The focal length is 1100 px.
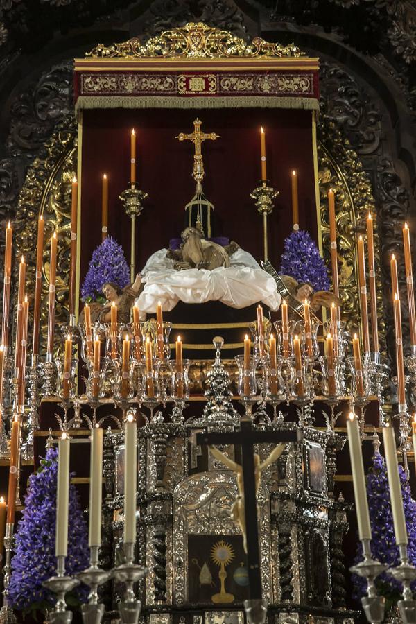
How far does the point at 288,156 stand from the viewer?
11461 mm

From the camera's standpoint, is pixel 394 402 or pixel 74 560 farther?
pixel 394 402

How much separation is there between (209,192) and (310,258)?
1.62 metres

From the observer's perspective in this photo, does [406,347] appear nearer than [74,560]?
No

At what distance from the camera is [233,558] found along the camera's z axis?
296 inches

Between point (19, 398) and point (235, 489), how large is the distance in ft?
7.96

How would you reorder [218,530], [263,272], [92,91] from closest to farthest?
[218,530] < [263,272] < [92,91]

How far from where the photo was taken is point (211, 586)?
7.48 meters

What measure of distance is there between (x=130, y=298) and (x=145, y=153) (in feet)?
7.85

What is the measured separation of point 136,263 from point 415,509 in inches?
162

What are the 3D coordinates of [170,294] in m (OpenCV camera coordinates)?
(-0.32, -0.15, 9.44)

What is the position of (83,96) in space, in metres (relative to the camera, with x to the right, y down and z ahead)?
(-1.28, -2.22, 11.36)

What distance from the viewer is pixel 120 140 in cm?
1148

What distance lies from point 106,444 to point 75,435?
0.73m

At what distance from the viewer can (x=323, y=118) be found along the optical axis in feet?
39.4

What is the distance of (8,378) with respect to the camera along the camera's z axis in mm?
10766

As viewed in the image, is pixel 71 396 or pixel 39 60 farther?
pixel 39 60

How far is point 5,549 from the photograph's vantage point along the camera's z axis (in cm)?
845

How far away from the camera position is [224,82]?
11484 millimetres

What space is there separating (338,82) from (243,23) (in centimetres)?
131

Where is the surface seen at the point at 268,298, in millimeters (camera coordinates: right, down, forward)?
(520, -116, 9469)

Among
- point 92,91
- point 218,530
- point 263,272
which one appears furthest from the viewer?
point 92,91

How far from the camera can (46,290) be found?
37.3ft
